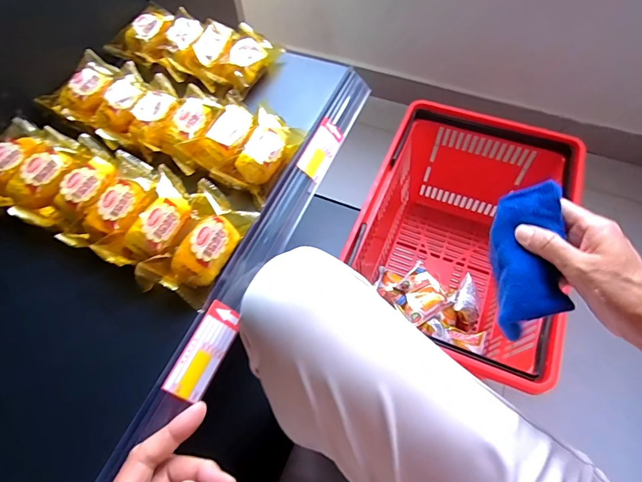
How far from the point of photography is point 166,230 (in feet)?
1.318

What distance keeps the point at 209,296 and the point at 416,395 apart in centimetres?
22.1

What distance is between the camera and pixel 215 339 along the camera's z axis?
38.8 centimetres

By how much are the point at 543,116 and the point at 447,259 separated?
0.545 metres

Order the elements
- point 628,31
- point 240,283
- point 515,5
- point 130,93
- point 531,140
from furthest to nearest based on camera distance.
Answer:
point 515,5
point 628,31
point 531,140
point 130,93
point 240,283

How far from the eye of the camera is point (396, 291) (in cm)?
77.7

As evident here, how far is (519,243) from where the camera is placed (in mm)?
365

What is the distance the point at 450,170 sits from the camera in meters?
0.836

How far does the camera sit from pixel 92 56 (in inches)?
21.09

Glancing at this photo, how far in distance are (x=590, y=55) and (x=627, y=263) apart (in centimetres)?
87.3

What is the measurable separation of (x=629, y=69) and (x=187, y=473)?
1.164 m

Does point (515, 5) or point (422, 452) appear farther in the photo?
point (515, 5)

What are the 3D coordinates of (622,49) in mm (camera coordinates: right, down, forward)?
(683, -433, 874)

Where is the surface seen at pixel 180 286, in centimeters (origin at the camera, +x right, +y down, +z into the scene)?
(-14.0, 4.6, 38.5)

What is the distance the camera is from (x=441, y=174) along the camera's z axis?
85.7 centimetres

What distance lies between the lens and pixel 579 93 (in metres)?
1.009

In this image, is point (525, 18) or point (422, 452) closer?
point (422, 452)

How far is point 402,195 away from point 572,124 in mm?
537

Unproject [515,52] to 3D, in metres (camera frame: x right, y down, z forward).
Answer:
(0.525, -0.509, 1.042)

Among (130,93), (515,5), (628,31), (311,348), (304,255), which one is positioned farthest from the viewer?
(515,5)

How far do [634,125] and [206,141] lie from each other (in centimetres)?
105.7

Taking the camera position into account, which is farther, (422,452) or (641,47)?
(641,47)

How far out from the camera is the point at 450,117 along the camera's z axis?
762 mm
